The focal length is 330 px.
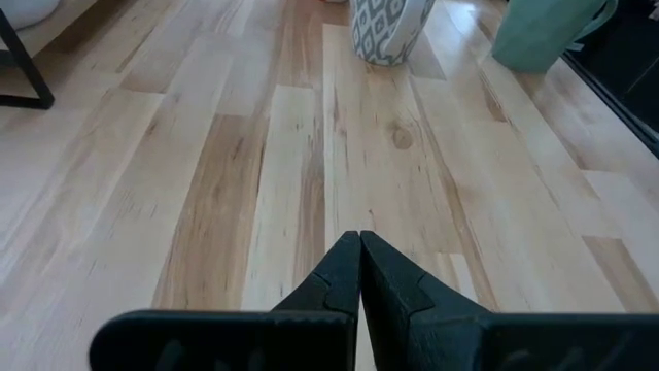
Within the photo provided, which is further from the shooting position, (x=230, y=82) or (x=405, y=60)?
(x=405, y=60)

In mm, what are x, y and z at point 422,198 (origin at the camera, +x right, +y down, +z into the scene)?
(64, 7, 236)

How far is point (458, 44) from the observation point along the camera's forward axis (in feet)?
1.36

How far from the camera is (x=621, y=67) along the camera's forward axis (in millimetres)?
2080

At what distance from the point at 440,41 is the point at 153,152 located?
1.168 feet

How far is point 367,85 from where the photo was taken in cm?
32.4

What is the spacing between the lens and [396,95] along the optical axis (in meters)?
0.32

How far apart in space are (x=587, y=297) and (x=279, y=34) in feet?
1.18

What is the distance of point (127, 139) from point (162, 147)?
0.03 meters

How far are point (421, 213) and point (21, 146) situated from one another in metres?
0.27

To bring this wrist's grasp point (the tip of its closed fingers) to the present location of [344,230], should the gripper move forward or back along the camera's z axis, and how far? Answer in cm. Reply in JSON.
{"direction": "forward", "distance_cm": 10.0}

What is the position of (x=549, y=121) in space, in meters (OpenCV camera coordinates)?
(0.215, -0.067, 0.327)

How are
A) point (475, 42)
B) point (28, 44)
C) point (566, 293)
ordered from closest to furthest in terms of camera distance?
point (566, 293) < point (28, 44) < point (475, 42)

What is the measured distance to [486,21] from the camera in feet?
1.59

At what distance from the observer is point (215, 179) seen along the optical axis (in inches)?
8.70

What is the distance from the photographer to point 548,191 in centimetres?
25.9

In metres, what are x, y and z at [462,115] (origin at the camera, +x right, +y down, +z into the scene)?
(0.123, -0.068, 0.312)

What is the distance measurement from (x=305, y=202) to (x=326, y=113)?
0.325ft

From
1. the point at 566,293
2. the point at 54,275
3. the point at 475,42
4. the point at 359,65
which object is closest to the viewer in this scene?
the point at 54,275

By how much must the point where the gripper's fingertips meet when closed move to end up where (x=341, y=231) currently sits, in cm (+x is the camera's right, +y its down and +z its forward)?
(-0.4, 0.8, 9.9)

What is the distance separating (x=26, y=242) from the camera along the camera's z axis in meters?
0.17

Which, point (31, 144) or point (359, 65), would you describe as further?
point (359, 65)

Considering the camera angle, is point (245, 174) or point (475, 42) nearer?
point (245, 174)

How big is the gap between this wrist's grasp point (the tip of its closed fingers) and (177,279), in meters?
0.12

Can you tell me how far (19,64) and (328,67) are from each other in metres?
0.24

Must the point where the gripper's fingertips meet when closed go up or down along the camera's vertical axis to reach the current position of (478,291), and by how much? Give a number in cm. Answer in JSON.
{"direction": "down", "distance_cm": 4.1}

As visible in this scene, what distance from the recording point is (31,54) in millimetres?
227
